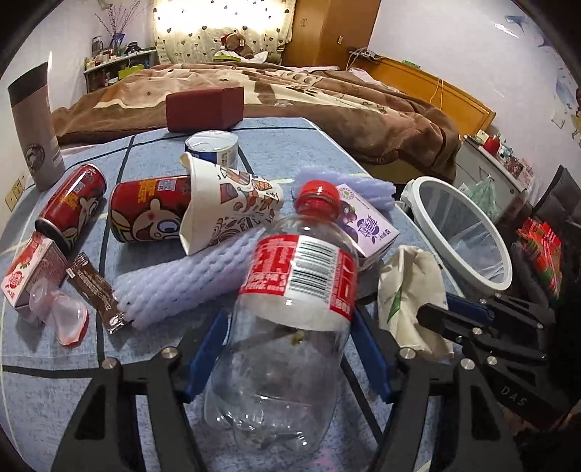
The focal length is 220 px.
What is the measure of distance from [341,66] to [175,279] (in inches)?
89.25

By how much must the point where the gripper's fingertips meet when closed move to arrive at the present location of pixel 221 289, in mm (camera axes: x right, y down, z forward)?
(-41, -11, 4)

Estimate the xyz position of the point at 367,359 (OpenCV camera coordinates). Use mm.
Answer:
(33, 45, 81)

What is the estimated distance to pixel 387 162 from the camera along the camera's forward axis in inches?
27.30

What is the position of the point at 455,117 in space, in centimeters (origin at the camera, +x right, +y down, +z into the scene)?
(107.4, -85.3, 92.9)

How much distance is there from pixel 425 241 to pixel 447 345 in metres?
0.138

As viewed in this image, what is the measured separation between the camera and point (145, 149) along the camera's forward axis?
249 mm

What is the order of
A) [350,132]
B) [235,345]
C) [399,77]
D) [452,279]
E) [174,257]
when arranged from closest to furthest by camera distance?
[235,345] < [174,257] < [452,279] < [350,132] < [399,77]

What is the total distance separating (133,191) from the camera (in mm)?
131

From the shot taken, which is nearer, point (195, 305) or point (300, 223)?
point (300, 223)

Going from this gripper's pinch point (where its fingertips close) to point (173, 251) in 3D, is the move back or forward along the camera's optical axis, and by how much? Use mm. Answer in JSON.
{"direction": "forward", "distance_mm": 32}

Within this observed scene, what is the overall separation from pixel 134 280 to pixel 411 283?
18.3 cm

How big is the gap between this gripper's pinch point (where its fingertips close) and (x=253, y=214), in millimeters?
66

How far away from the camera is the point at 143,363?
0.064 meters

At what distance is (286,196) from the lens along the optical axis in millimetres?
225

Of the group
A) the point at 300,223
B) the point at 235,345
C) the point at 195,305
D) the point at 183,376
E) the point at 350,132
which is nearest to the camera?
the point at 183,376

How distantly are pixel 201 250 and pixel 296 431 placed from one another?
0.372ft

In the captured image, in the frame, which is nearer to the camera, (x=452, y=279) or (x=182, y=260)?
(x=182, y=260)

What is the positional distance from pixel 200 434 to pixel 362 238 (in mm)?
168

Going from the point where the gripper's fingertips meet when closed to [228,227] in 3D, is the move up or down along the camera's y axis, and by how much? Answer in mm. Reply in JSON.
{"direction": "up", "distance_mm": 50}

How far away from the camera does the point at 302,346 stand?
82 millimetres

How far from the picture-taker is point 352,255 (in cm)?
10.8

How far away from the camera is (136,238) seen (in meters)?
0.144

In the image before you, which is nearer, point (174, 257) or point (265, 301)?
point (265, 301)

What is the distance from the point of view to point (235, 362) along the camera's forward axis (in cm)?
8.1

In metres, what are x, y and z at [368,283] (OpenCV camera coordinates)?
(0.067, 0.027, 0.176)

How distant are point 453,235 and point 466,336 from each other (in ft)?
1.271
